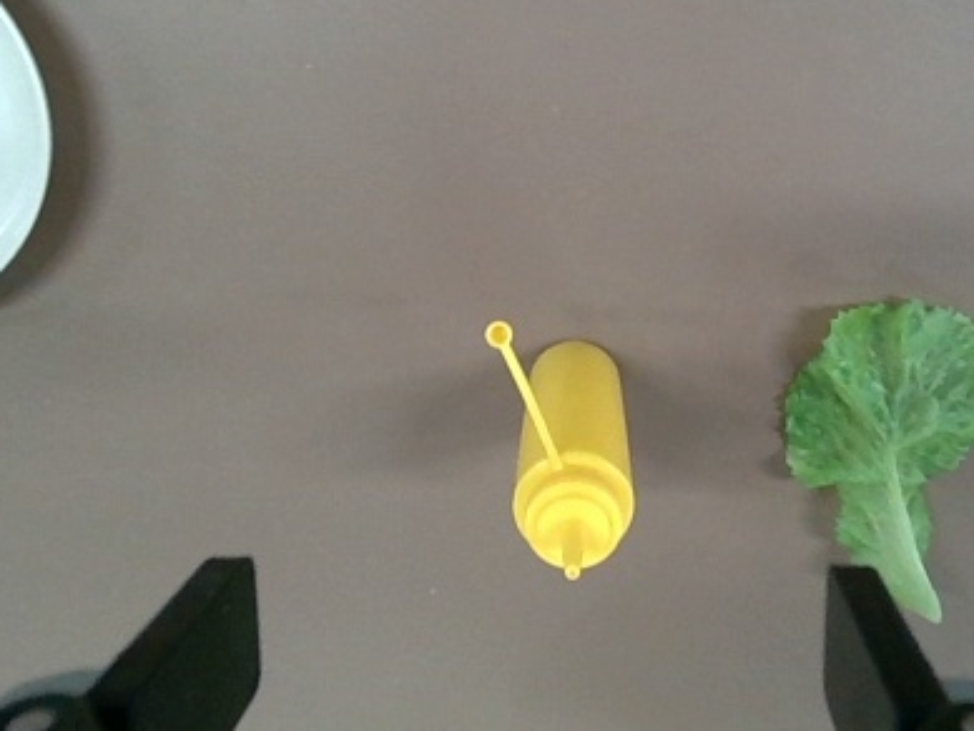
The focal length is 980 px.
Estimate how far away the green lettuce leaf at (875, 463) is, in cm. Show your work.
Physical span: about 13.8 cm
Edge pixels: (849, 550), (923, 305)
Apparent span = sqrt((923 - 849)^2 + (550 - 305)^2) = 256 px
Depth = focal length * physical span / apparent span = 980 * 13.8 / 256 = 52.8 cm
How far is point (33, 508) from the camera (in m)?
0.52
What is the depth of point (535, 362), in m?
0.50
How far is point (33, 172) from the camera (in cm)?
46.4
